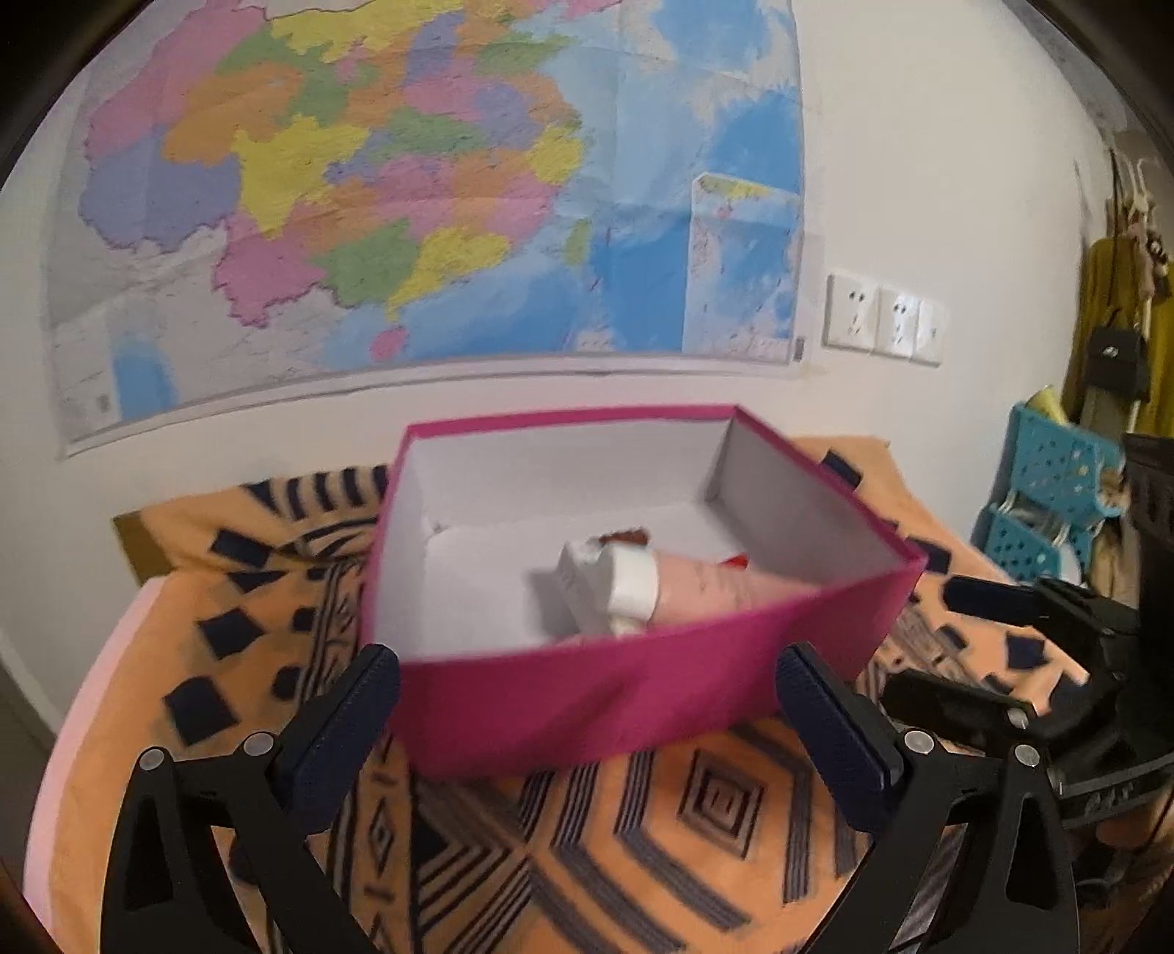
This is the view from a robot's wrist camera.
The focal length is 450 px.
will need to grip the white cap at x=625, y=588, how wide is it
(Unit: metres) 0.033 m
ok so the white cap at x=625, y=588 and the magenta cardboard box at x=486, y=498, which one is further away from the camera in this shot the magenta cardboard box
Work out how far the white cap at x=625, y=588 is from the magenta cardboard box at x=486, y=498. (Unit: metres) 0.206 m
